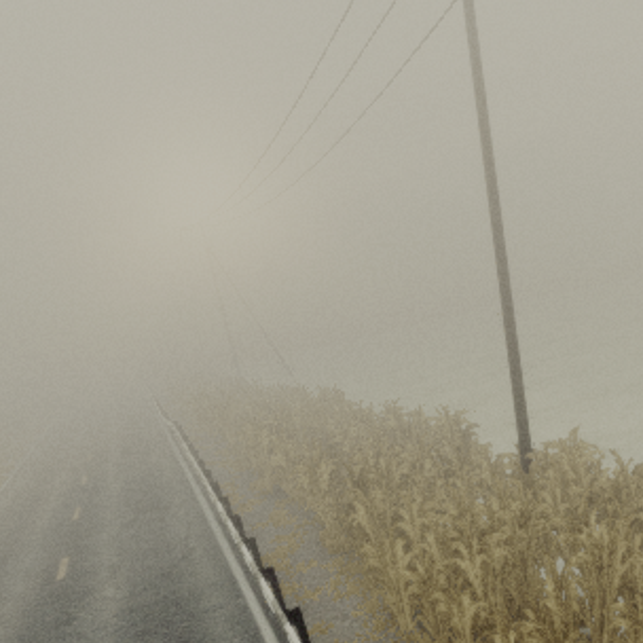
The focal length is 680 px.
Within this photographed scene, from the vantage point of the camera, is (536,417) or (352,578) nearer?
(352,578)

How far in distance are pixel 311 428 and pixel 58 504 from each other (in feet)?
30.2

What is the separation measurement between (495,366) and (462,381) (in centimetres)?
342

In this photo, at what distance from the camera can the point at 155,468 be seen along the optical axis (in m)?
27.9

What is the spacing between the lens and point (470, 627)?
27.8ft

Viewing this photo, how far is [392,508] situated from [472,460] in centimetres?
313

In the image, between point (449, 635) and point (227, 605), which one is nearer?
point (449, 635)

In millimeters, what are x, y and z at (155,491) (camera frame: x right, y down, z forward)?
(-5437, 5914, 23739)

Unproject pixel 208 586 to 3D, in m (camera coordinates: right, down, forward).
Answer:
(-2.25, 5.49, 13.89)

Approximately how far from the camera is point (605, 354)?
108ft

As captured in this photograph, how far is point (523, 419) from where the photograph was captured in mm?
14530

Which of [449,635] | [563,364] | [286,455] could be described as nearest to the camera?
[449,635]

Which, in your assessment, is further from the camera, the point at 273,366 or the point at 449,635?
the point at 273,366

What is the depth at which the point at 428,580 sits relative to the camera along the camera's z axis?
9.34m

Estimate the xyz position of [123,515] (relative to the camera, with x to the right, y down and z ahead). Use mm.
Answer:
(-5857, 6044, 21491)

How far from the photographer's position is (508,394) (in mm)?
28754

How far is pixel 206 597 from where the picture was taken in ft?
43.8

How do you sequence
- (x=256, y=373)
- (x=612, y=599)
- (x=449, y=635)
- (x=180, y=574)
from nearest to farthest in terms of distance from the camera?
(x=612, y=599), (x=449, y=635), (x=180, y=574), (x=256, y=373)

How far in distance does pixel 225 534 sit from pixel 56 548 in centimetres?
535
